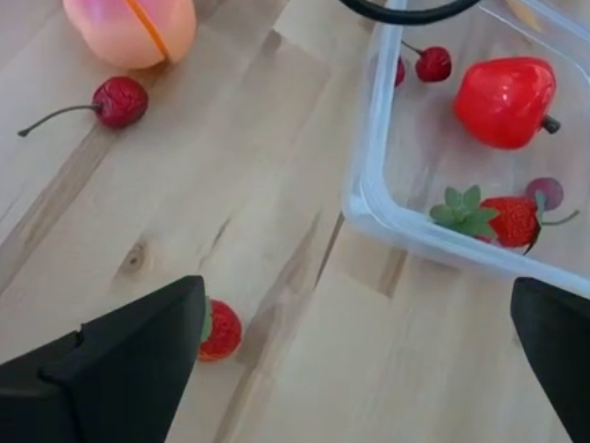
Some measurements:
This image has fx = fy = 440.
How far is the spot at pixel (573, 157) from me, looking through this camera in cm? 32.6 centimetres
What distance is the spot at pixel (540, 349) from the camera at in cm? 9.2 centimetres
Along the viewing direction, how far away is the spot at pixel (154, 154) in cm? 21.7 centimetres
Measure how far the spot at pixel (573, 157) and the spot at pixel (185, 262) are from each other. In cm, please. 30.0 centimetres
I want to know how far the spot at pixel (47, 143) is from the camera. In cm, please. 20.1 centimetres
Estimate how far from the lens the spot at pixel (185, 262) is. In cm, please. 20.9 centimetres
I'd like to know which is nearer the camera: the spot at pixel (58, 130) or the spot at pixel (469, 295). the spot at pixel (58, 130)
